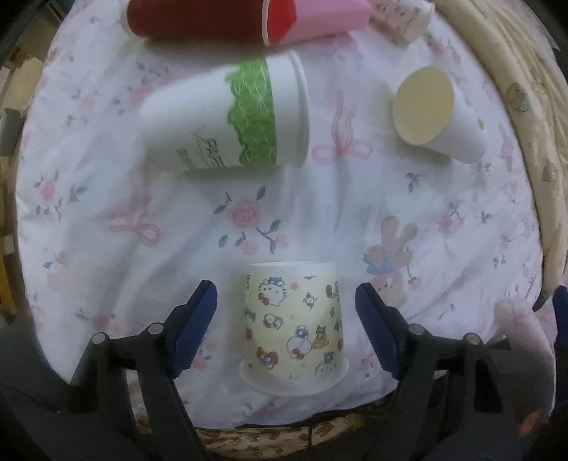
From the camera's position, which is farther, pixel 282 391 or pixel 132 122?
pixel 132 122

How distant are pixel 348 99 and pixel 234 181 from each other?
11.2cm

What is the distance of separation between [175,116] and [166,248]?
0.301ft

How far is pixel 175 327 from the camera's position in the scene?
0.072 m

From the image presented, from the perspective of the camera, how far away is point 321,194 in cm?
15.4

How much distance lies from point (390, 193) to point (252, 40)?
17.3 cm

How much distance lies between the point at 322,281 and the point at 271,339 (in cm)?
4.0

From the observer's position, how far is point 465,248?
0.177 meters

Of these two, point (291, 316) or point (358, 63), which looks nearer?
point (291, 316)

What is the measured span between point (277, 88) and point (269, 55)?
9.8 centimetres

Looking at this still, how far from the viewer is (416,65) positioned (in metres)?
0.160

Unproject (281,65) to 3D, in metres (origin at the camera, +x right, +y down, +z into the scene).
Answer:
(-0.002, -0.076, 0.082)

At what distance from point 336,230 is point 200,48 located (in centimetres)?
18.8

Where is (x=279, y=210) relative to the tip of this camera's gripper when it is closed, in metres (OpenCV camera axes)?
(-0.004, -0.047, 0.022)

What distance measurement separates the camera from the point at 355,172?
155 mm

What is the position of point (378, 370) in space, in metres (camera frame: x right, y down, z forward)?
(0.089, 0.137, 0.163)

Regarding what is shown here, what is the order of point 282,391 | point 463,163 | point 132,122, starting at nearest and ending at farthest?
point 282,391
point 132,122
point 463,163

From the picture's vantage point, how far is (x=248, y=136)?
0.306 ft

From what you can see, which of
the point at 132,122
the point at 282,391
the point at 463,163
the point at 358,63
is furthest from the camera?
the point at 463,163

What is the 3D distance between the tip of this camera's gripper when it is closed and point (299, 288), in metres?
0.029

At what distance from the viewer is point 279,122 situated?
0.089 meters

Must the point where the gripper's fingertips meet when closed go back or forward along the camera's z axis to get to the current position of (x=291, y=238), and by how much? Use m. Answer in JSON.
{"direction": "forward", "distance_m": 0.024}

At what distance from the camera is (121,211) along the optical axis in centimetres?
12.9

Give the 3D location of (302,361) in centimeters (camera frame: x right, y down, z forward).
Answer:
(0.9, 6.7, 9.4)

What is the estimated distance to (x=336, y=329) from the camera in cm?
10.7

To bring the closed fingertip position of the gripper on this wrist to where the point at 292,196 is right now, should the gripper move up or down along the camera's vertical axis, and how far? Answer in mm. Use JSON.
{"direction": "up", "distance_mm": 56}

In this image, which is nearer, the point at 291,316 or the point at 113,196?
the point at 291,316
